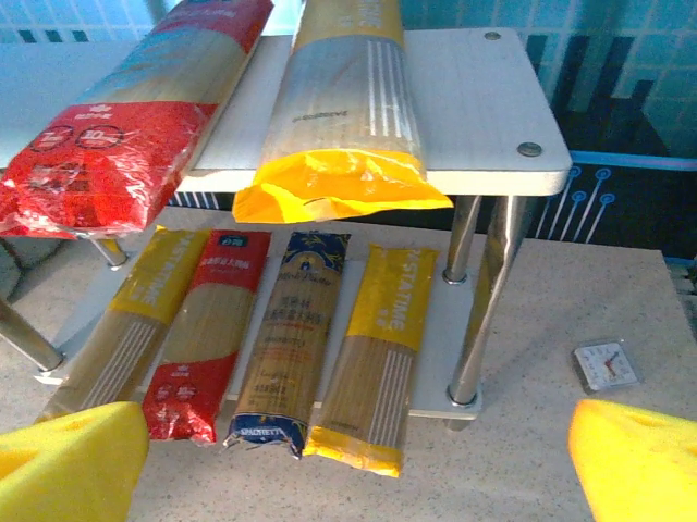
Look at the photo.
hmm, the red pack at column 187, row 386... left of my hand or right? left
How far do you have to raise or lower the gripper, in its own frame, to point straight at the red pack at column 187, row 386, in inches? down by 8.6 in
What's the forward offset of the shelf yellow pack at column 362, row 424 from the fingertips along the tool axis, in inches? 8.6 in
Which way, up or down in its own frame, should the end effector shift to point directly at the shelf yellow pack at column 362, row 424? down
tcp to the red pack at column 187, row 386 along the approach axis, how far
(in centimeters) 25.2 cm
